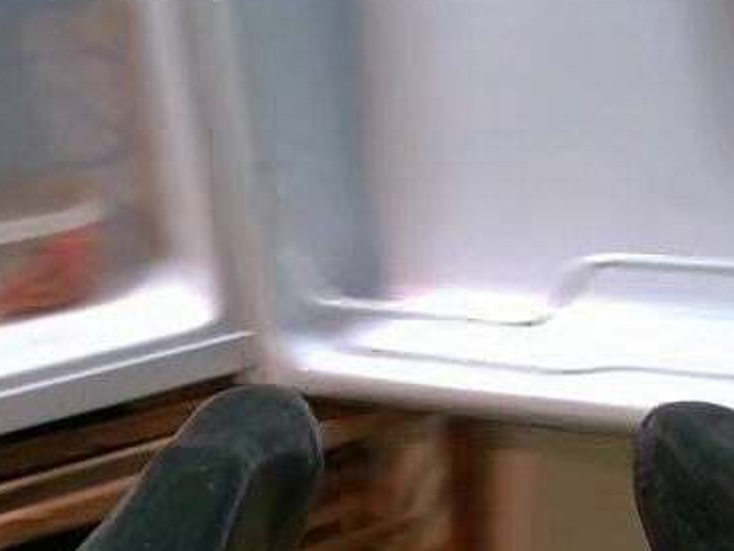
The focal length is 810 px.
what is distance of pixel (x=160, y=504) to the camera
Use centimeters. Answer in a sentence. Pixel (x=160, y=504) sits 6.8cm from the camera.
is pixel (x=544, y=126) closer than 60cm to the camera yep
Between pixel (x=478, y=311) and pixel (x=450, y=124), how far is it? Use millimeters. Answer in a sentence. The direct distance between pixel (x=450, y=124) and pixel (x=478, y=311) works out to 72mm.
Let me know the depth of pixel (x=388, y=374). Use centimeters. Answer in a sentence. The distance from the camera to pixel (x=388, y=374) is 29.1cm.
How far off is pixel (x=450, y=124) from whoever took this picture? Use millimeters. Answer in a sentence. From the lens, pixel (x=450, y=124) is about 309mm away.
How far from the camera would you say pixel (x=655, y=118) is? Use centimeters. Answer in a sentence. In camera coordinates, pixel (x=655, y=118) has a depth of 27.8cm.
